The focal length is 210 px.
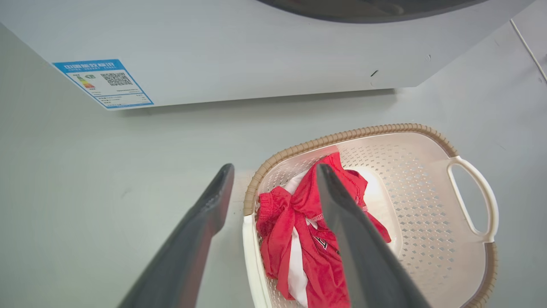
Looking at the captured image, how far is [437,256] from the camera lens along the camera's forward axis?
0.29 m

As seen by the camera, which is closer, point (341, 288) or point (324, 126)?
point (341, 288)

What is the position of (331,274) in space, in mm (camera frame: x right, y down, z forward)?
(73, 158, 265)

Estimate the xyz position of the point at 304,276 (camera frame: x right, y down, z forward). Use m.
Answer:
(0.038, 0.155, 0.256)

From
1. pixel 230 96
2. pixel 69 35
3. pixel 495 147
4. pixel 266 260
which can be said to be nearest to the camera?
pixel 69 35

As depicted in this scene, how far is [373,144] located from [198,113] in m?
0.28

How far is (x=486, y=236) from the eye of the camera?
24.1 cm

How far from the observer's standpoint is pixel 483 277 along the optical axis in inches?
9.18

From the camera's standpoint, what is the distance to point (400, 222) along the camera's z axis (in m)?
0.35

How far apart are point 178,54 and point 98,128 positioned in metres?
0.21

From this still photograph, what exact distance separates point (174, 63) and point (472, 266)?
42.7 cm

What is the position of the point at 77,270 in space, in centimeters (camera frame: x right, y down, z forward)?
(-26.5, 16.1, 26.8)

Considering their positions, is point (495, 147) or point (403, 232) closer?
point (403, 232)

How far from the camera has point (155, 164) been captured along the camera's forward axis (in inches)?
12.72

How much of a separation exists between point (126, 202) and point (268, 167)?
9.32 inches

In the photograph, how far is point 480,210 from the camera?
0.43m

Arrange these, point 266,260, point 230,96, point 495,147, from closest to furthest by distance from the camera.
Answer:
1. point 266,260
2. point 230,96
3. point 495,147

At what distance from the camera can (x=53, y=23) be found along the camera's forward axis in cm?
15.2

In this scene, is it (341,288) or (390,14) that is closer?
(390,14)

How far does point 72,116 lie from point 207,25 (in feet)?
0.96

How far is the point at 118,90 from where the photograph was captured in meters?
0.25

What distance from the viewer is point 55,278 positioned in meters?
0.26

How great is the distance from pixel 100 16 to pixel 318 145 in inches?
8.90
